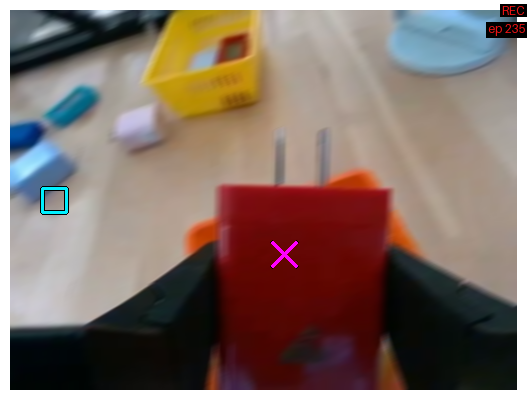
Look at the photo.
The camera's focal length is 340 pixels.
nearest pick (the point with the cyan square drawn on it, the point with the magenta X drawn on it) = point with the magenta X drawn on it
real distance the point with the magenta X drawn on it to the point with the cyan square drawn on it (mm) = 342
